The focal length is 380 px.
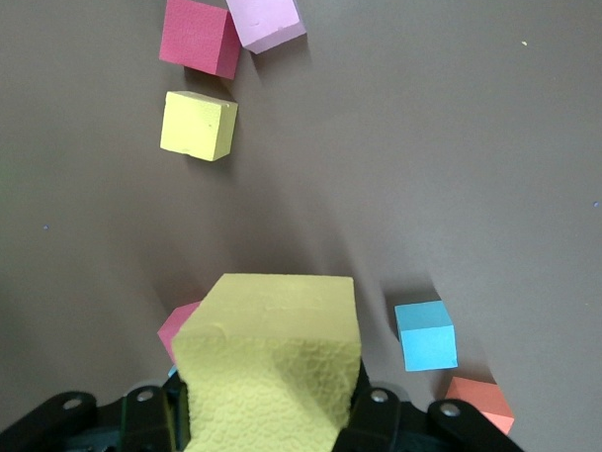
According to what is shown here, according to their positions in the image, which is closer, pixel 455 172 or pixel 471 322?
pixel 455 172

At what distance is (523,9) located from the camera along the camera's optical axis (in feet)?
1.25

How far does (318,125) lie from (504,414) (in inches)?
16.49

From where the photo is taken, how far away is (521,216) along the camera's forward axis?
0.45 metres

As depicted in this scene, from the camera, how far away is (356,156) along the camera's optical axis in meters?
0.45

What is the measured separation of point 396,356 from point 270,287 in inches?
16.53

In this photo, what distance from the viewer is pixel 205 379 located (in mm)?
122

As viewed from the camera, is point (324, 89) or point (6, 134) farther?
point (6, 134)

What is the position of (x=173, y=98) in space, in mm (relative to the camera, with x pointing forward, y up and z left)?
(387, 129, 129)

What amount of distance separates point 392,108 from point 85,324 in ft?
1.74

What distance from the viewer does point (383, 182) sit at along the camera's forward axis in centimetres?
45.2

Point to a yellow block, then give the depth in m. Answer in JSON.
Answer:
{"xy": [269, 367], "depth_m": 0.119}

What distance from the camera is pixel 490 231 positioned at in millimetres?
455

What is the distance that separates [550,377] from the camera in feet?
1.66

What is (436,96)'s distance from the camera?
415mm

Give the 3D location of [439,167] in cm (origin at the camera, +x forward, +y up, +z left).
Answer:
(43.9, 6.7, -15.9)

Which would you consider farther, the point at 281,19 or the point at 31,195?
the point at 31,195

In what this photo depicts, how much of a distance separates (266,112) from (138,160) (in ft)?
0.57
